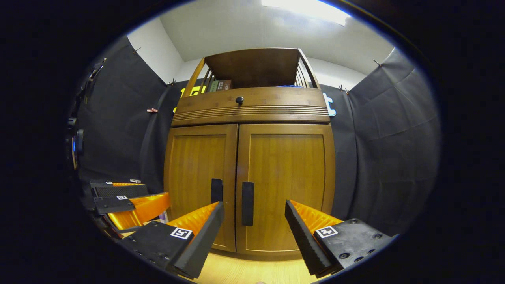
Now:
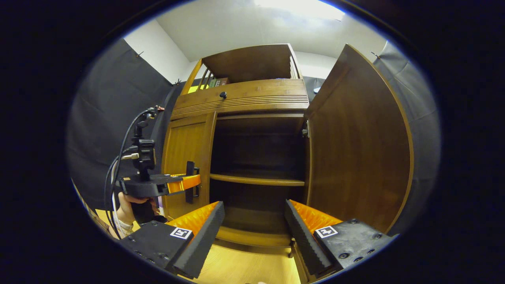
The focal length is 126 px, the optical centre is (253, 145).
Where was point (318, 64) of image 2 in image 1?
[318, 69]
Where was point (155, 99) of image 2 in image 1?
[148, 101]
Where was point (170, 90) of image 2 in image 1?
[164, 91]
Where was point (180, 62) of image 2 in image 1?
[175, 60]
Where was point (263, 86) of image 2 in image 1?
[284, 94]
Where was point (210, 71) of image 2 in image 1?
[211, 72]
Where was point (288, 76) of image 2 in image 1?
[295, 82]
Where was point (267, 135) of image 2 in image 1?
hidden
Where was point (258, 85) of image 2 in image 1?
[278, 92]
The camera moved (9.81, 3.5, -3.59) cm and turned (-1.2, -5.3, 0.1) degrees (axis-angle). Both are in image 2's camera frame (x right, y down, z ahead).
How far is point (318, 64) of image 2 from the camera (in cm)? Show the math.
Match in image 1: (318, 69)
Lens distortion: too large to triangulate
Estimated depth ≈ 134.7 cm
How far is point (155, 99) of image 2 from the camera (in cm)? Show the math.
Match in image 1: (148, 101)
Lens distortion: too large to triangulate
Estimated depth ≈ 85.9 cm
